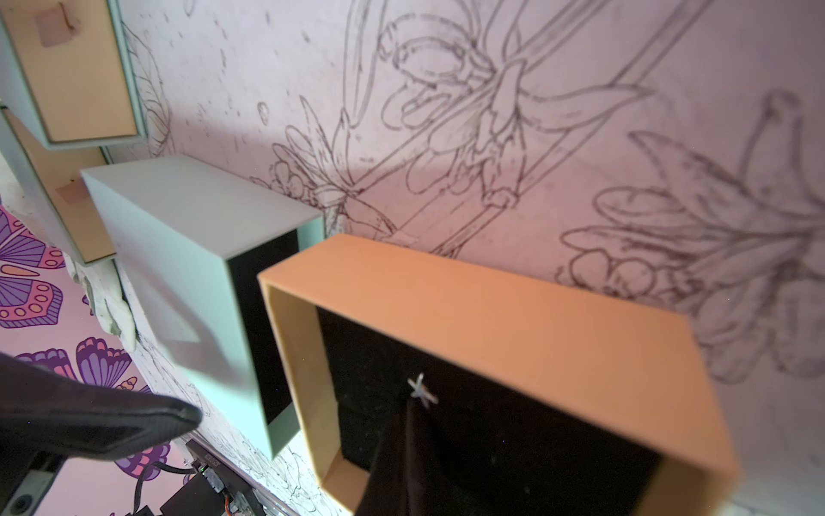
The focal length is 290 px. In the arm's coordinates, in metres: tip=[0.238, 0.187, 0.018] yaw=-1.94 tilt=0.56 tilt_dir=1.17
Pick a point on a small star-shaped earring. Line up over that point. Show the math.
Small star-shaped earring: at (419, 389)
Spot straight below the gripper: (426, 387)
Error right in the picture ≈ 0.007 m, after correcting for the viewing angle (in raw pixels, the point is left of the landing spot)
Error up in the picture ≈ 0.021 m
Picture right, in the arm's axes = (cos(yaw), sin(yaw)) = (cos(-1.94), sin(-1.94)) = (-0.361, -0.933)
Picture up, in the arm's axes = (-sin(yaw), cos(yaw)) = (0.933, -0.361)
Move = error right · picture right + error up · picture up = 0.007 · (-0.361, -0.933) + 0.021 · (0.933, -0.361) = (0.017, -0.014) m
Goal = tip + move = (0.238, 0.187) + (0.017, -0.014) = (0.255, 0.173) m
Distance to move = √(0.017² + (-0.014)²) = 0.022 m
Lined up to begin with (within 0.02 m)? 0.022 ≥ 0.02, so no
